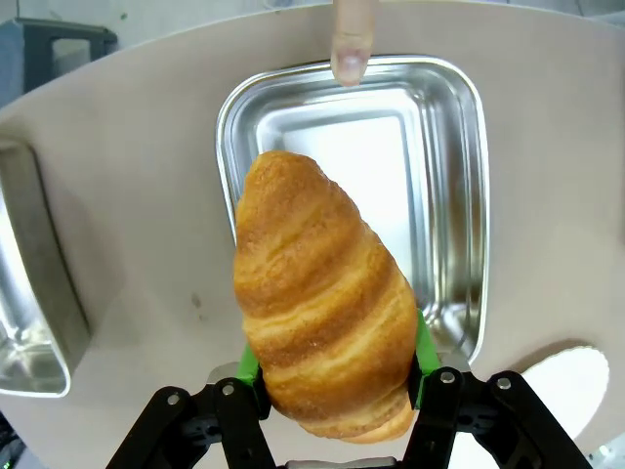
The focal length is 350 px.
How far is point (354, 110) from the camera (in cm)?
19.6
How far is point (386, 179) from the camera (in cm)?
21.4
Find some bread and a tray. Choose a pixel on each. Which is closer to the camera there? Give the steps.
Bread: pixel (326, 298), depth: about 10.3 cm
Tray: pixel (400, 137), depth: about 20.5 cm
Compare the depths: 10.3 < 20.5
Answer: bread
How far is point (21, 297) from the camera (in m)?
0.23
